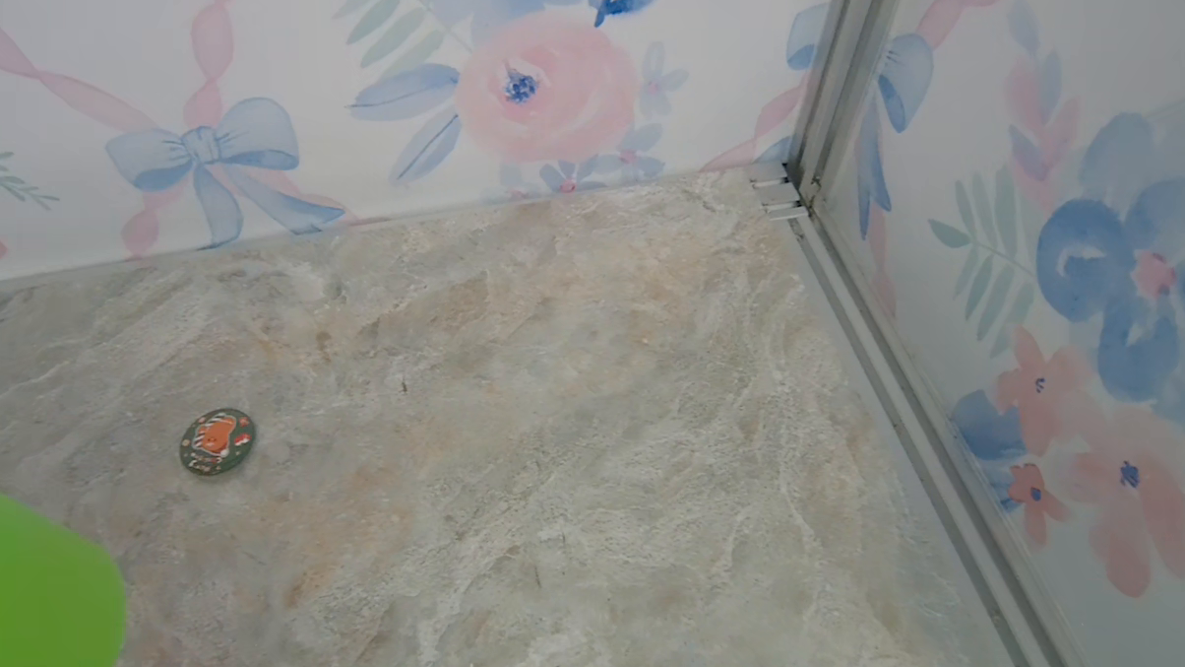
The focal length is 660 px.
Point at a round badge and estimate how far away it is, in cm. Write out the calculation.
Position in the image: (218, 438)
Endpoints: (180, 441), (252, 441)
Size in pixels = 252 − 180 = 72 px
Actual size ≈ 4.9 cm
Distance from the camera = focal length × actual size / size in pixels = 660 × 4.9 / 72 = 44.9 cm
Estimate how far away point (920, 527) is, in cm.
40.3
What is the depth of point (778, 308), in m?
0.502
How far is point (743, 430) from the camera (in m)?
0.447
